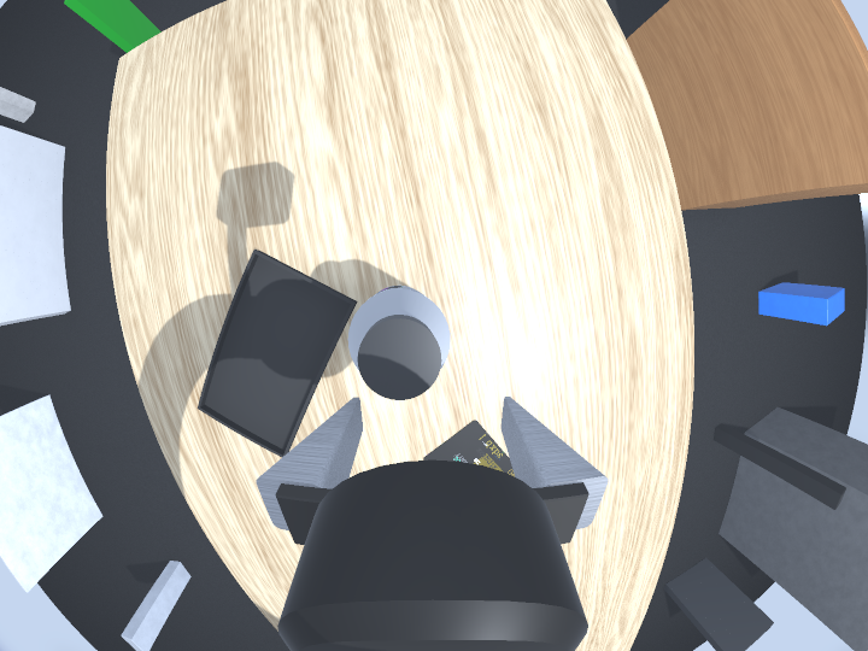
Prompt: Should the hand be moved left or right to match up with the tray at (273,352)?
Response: left

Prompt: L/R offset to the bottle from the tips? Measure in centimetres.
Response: 1.1 left

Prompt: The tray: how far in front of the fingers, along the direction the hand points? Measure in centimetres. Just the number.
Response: 8.9

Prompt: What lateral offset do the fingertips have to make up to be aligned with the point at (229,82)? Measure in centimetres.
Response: 17.0 left

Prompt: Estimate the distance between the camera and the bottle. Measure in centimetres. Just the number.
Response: 11.9

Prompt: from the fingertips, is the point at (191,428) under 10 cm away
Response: No.

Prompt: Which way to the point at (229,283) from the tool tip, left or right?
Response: left

